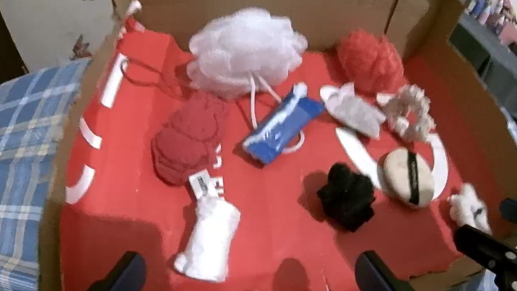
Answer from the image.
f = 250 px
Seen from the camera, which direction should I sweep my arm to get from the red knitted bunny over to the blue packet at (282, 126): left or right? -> right
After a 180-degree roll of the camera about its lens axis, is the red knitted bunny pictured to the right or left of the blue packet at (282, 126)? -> right
